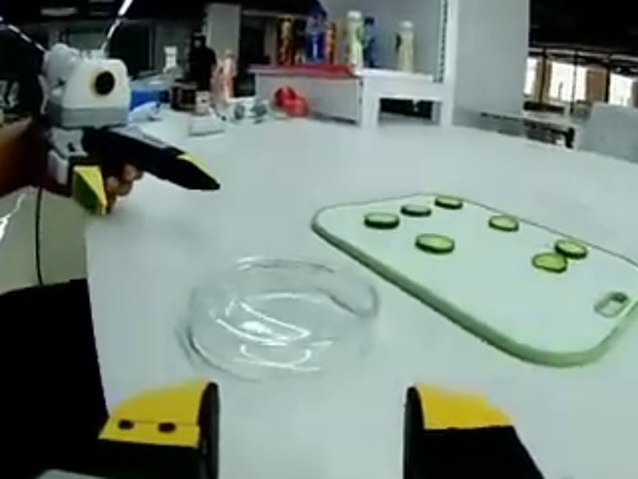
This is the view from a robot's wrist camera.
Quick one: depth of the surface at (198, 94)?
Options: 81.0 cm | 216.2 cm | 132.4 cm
132.4 cm
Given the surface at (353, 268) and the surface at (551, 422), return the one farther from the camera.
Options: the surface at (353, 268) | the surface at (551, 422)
the surface at (353, 268)
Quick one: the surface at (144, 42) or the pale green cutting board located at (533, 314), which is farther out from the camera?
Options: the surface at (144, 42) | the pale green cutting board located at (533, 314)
the surface at (144, 42)
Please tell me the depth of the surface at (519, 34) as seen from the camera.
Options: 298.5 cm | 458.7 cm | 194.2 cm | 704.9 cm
298.5 cm
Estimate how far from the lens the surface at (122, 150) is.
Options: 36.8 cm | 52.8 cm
36.8 cm
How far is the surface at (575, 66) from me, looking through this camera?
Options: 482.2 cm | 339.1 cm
482.2 cm
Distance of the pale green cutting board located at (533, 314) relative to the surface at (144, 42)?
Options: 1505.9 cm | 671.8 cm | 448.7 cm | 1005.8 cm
671.8 cm
